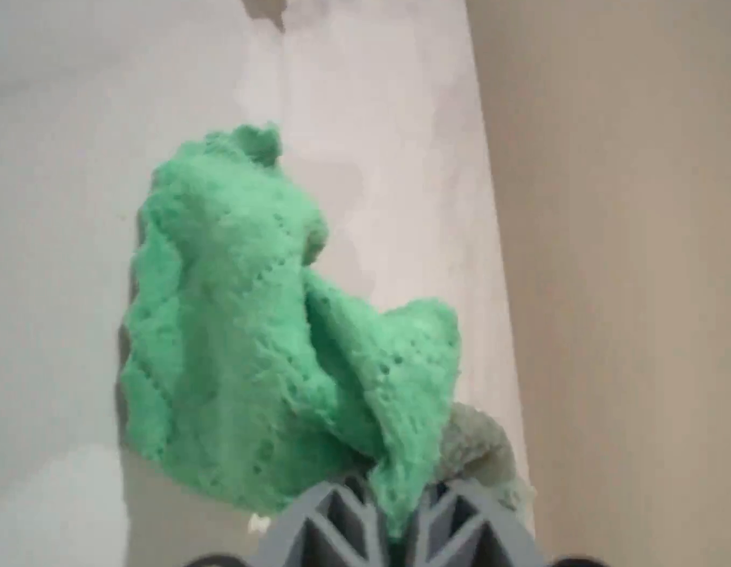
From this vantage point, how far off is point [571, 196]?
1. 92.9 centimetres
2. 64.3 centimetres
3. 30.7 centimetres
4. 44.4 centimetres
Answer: 1
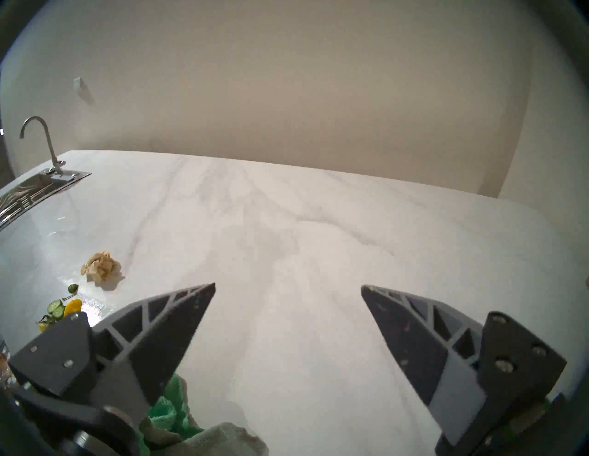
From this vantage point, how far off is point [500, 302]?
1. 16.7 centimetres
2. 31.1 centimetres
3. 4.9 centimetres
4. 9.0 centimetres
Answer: 2
